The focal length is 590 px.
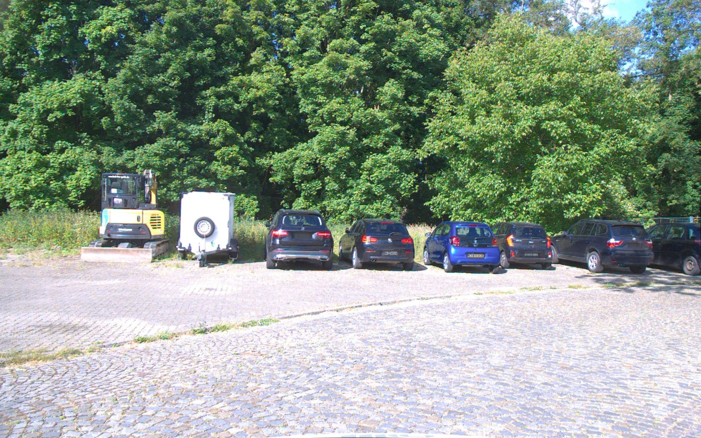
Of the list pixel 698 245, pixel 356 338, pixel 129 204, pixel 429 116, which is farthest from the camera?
pixel 429 116

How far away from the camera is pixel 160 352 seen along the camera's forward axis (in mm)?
6760

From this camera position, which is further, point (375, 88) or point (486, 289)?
point (375, 88)

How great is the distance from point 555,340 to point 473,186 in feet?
68.3

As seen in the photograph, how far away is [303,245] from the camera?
16.0 metres

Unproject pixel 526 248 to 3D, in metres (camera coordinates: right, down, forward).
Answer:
(5.45, 1.00, 18.86)

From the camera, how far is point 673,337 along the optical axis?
327 inches

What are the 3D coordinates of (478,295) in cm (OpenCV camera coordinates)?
(261, 163, 1259)

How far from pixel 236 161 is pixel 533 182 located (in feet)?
46.5

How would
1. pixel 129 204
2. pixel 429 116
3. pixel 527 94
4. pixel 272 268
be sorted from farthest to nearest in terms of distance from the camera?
1. pixel 429 116
2. pixel 527 94
3. pixel 129 204
4. pixel 272 268

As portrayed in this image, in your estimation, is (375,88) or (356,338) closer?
(356,338)

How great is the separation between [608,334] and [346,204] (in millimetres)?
21889

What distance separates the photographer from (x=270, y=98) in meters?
29.1

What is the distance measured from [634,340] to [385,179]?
2196cm

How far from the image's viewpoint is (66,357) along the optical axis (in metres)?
6.50

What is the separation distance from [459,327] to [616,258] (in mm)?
12087

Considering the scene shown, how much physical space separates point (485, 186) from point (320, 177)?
12264 millimetres

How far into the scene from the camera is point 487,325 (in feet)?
28.4

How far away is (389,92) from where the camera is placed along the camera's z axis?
2971 cm

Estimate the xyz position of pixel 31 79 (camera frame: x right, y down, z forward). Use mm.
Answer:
(-17622, -7062, 32044)

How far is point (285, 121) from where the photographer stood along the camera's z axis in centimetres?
3118

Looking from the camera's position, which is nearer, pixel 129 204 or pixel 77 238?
pixel 129 204

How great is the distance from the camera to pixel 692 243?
19681 mm
